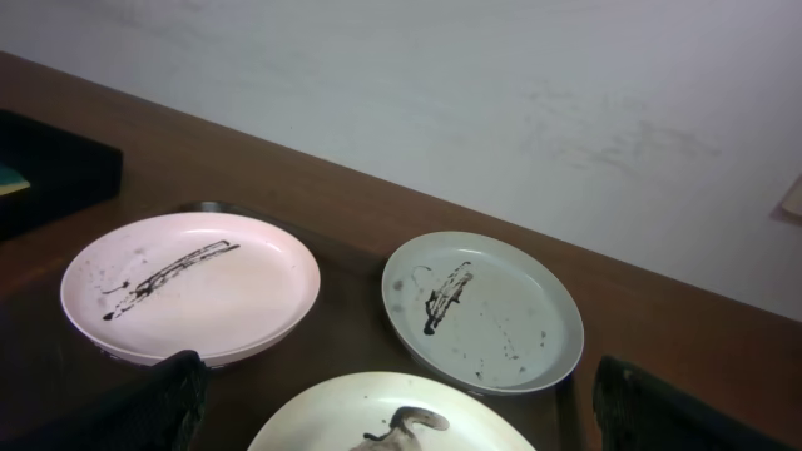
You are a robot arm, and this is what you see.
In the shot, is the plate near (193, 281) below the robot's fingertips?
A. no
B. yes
A.
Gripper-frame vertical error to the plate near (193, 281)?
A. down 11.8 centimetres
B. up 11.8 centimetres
A.
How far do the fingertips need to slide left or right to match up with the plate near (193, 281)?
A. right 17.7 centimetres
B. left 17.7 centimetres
B.
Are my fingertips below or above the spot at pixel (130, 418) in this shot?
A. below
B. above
B.
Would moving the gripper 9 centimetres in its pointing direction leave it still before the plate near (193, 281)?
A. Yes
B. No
A.
